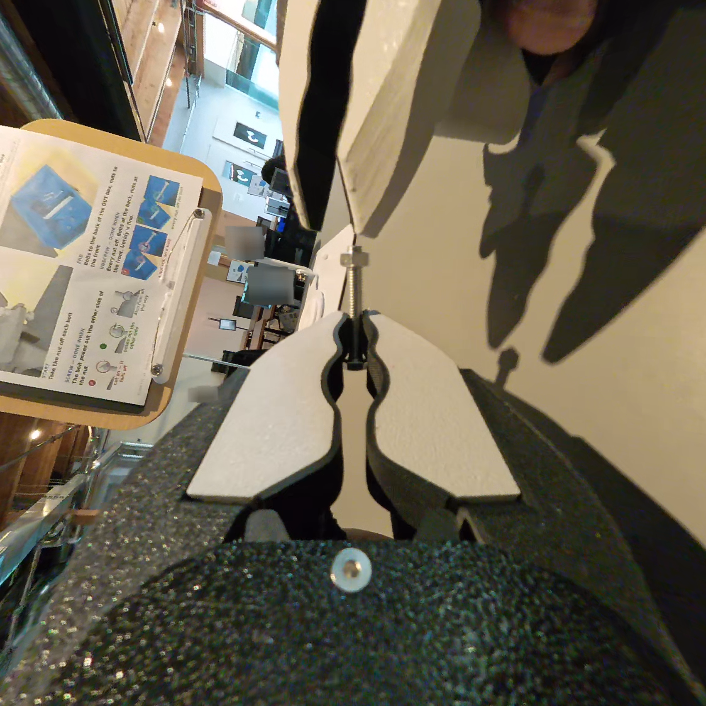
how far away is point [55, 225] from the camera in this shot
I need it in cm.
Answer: Roughly 37.8 centimeters.
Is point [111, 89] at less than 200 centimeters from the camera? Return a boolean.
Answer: False
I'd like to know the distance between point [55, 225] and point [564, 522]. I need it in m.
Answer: Roughly 0.523 meters.
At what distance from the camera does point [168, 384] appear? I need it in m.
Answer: Roughly 0.399 meters.
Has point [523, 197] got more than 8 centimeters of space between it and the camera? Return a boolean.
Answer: True
